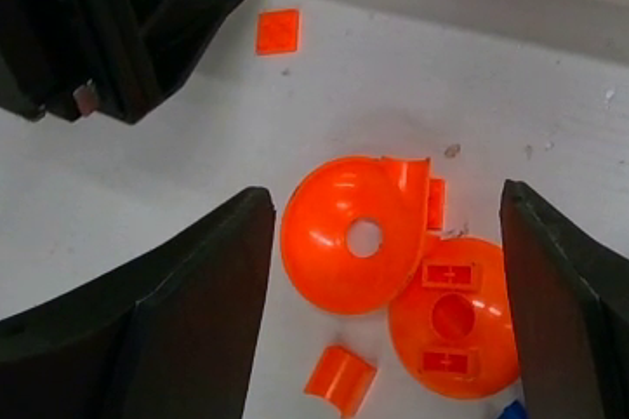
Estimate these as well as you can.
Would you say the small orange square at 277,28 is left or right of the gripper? left
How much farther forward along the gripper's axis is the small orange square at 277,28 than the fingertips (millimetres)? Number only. 107
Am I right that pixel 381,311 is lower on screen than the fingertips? yes
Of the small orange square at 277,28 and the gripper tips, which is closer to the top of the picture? the small orange square at 277,28
